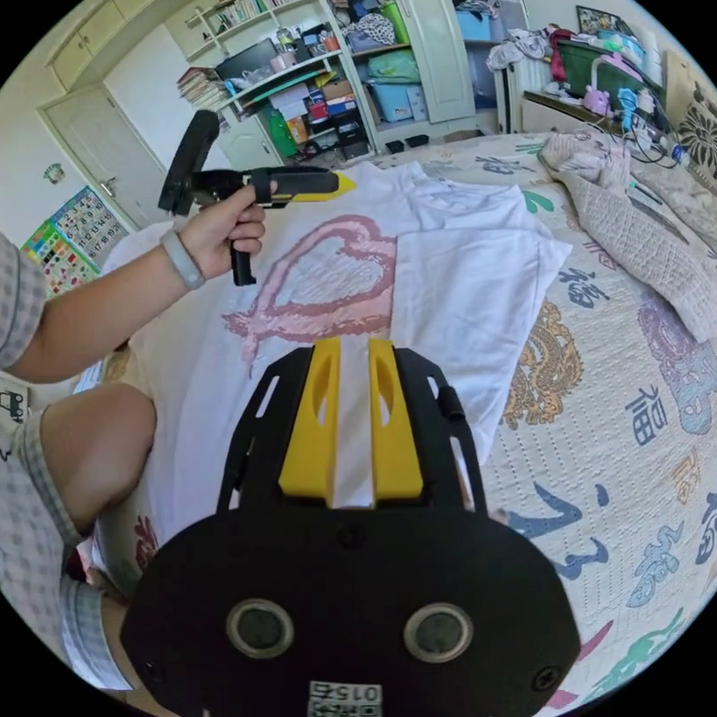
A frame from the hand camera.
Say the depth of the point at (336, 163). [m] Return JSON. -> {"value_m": 1.671}
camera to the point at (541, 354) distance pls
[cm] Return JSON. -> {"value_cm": 19.7}
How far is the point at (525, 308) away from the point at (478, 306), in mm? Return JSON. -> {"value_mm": 52}
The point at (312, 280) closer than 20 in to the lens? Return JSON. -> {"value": true}
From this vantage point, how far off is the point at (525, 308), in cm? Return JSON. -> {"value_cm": 21.7}
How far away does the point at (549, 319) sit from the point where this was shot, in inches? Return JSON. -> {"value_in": 8.2}
